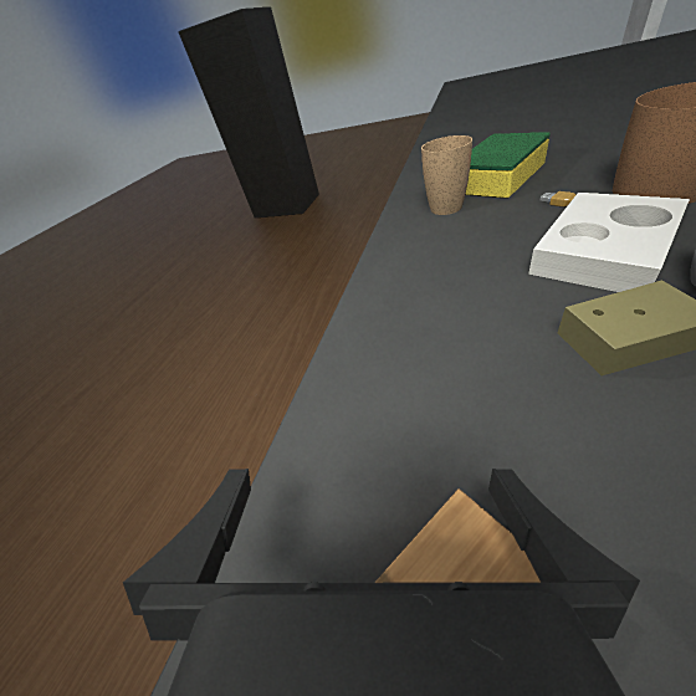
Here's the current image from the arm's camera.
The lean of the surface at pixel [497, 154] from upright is 90°.
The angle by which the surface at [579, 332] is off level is 90°.
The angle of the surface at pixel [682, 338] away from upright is 0°.
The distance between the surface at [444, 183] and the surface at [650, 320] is 0.24m.
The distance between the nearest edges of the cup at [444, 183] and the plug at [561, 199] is 0.08m.
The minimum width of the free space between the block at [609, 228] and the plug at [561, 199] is 0.02m.
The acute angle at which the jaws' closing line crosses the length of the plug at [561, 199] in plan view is 49°.
